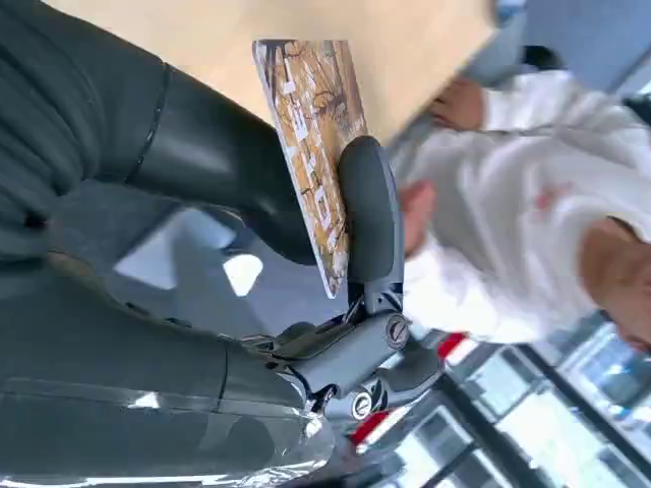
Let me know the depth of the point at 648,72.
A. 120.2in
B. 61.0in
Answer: A. 120.2in
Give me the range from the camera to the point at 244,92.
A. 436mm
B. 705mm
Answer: A. 436mm
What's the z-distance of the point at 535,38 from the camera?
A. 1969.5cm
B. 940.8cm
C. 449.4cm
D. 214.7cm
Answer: D. 214.7cm
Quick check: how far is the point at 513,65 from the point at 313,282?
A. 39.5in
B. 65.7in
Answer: B. 65.7in
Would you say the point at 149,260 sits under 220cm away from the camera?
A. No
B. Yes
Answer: B. Yes
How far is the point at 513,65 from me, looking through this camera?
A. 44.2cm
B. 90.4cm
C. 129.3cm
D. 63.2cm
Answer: B. 90.4cm
